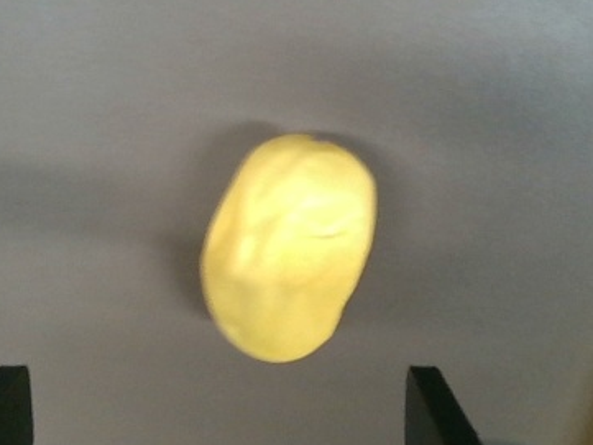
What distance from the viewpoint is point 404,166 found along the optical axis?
0.275m

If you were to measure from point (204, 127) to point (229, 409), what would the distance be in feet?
0.447

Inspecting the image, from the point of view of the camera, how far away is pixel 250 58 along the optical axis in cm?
25.5

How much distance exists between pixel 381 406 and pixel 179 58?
18.7 cm

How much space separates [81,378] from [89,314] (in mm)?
33

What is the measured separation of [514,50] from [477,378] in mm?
153

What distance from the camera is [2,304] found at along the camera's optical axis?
0.924 feet

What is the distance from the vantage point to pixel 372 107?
0.870ft

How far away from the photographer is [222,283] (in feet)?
0.790

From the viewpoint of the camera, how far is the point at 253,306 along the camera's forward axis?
0.239m

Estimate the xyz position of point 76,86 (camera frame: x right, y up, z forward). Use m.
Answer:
(-0.090, 0.056, 0.253)

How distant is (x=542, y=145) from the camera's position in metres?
0.276

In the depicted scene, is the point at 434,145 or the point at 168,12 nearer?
the point at 168,12

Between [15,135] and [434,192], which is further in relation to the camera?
[434,192]

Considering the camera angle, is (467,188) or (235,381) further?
(235,381)

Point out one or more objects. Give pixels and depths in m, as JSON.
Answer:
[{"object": "potato", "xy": [288, 243], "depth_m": 0.230}]

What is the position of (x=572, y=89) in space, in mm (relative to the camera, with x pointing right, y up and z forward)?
(115, 56, 269)

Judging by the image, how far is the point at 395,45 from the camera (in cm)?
25.7
